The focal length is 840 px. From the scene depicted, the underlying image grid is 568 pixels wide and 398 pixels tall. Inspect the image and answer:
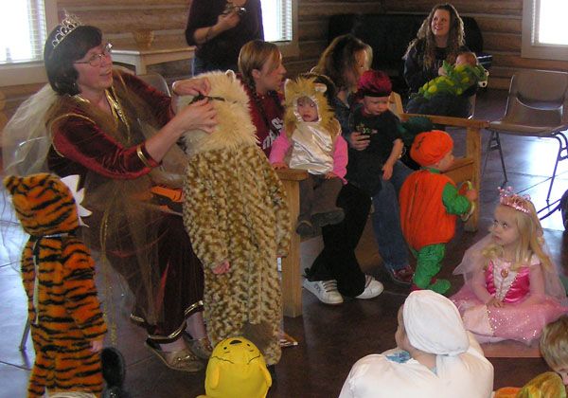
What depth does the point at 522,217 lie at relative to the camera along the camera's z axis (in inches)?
146

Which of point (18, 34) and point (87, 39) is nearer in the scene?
point (87, 39)

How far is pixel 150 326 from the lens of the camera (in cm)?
350

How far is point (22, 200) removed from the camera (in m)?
2.91

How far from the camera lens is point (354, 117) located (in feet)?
14.7

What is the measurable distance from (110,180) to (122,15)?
5902 mm

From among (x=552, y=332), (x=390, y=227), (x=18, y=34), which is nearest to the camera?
(x=552, y=332)

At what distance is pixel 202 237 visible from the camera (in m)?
3.19

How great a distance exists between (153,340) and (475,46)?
870 centimetres

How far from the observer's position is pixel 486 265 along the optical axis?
3.87 meters

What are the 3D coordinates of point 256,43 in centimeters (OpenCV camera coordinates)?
(-14, -75, 409)

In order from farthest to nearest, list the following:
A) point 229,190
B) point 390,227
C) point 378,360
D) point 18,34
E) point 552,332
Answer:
point 18,34, point 390,227, point 229,190, point 552,332, point 378,360

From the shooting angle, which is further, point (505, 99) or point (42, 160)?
point (505, 99)

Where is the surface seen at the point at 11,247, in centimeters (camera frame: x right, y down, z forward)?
(-114, 20, 352)

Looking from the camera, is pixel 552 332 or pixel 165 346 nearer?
pixel 552 332

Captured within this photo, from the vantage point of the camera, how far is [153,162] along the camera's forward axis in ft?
10.8

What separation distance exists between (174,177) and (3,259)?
186cm

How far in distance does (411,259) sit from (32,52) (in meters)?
4.60

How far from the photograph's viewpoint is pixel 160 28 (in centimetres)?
941

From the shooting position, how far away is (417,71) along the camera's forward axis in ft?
20.1

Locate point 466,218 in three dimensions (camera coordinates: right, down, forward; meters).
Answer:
(0.91, 0.10, 4.20)

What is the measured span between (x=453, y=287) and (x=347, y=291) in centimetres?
60

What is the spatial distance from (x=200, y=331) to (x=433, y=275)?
1269 mm
